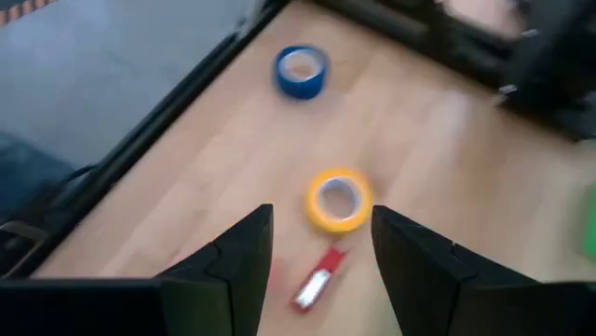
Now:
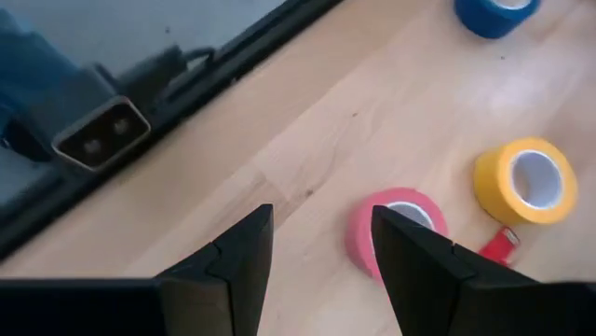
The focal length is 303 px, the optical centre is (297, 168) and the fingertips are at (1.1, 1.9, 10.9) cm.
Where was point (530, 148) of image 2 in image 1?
[331, 177]
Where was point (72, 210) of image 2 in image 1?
out of view
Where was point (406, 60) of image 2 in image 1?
[244, 133]
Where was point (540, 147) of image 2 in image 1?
[339, 174]
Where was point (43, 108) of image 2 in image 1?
out of view
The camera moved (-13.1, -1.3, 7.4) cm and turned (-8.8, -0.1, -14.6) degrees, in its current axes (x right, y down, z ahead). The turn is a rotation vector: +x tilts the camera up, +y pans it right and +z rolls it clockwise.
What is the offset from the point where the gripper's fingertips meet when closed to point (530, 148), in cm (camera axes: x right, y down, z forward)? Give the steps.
Match in image 1: (331, 177)
Lens distortion: small
Without the rotation = (331, 177) rotated by (8.8, 0.1, 14.6) degrees = (334, 139)
Shift in x = 334 - 530 = -196 px
Pixels from centre = 334 - 297 = 37 px
Depth = (focal length * move right - pixels from centre * move ahead) / shift = (303 * (-13.1) - 37 * 7.4) / (-196) = (-3969.3 - 273.8) / (-196) = -4243.1 / (-196) = 21.6 cm
Right of the camera ~ 16.9 cm
Down from the camera ~ -1.4 cm
From the fingertips = (right, down, depth) - fingertips = (16.9, -1.4, 21.6) - (1.1, 1.9, 10.9) = (15.8, -3.3, 10.7) cm
If I closed now, would that point be between the fingertips? no
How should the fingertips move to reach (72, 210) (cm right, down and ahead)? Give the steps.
Match in image 1: out of view, so can't triangulate
Depth ~ 18.5 cm
Right of the camera ~ -13.9 cm
Down from the camera ~ 2.6 cm
From the fingertips = (right, down, depth) - fingertips = (-13.9, 2.6, 18.5) - (1.1, 1.9, 10.9) = (-15.0, 0.7, 7.6) cm
If I closed now, would that point be between the fingertips? no
